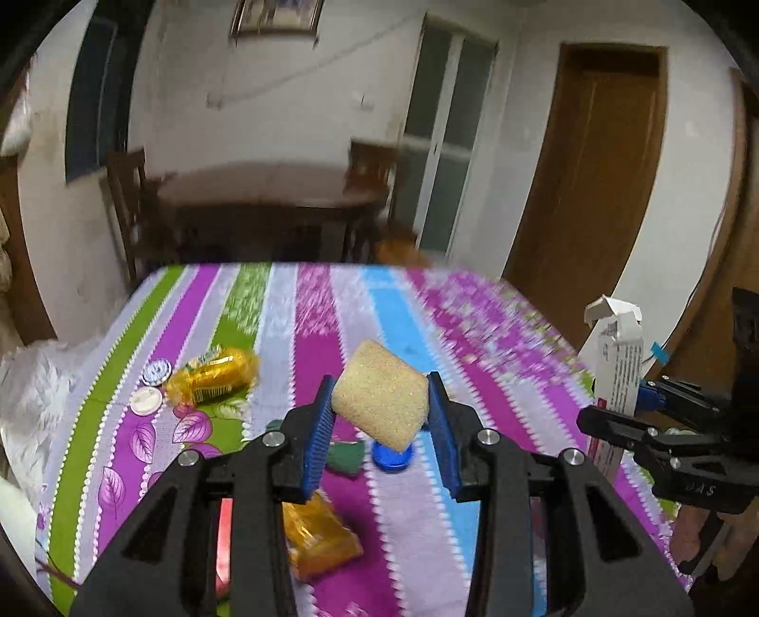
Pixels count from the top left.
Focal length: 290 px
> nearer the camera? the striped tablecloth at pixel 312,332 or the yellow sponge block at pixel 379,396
the yellow sponge block
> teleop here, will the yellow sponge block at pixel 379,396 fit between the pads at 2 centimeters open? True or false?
false
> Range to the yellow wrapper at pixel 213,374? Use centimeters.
about 24.0 centimeters
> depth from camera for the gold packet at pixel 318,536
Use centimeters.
about 13.9 centimeters
